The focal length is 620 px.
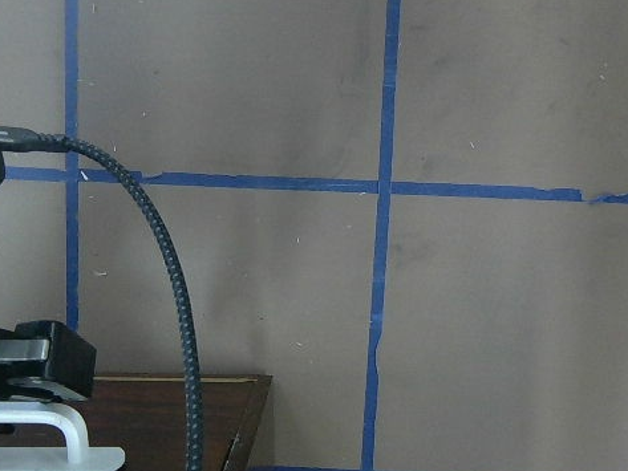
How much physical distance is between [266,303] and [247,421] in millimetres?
113

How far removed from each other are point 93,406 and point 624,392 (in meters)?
0.41

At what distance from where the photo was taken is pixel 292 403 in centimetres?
49.6

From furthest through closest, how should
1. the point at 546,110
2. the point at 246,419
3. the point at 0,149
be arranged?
the point at 546,110 → the point at 246,419 → the point at 0,149

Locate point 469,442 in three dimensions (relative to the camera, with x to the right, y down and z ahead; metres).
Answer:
(0.127, 0.170, 0.496)

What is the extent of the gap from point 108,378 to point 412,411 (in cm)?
24.5

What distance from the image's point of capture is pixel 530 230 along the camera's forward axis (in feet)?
1.57

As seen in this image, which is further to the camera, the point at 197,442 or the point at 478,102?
the point at 478,102

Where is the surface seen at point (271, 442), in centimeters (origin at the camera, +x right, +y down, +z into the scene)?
(-3.5, 17.0, 49.9)

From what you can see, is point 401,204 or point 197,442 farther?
point 401,204

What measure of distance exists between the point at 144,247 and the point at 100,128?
0.10 m

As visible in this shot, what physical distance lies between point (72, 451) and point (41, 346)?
0.07m

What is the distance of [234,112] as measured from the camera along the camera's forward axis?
476 millimetres

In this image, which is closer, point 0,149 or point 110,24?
point 0,149

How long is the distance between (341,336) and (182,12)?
27.5cm

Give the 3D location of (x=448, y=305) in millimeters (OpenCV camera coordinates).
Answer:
(106, 56, 486)

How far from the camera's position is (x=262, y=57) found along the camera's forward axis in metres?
0.47

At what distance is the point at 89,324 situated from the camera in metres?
0.49

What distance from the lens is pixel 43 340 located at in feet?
0.95

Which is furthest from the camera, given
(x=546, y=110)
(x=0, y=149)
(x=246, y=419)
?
(x=546, y=110)

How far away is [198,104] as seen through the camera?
0.48 meters

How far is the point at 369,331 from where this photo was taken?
0.49 m

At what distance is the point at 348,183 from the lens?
47.9 centimetres
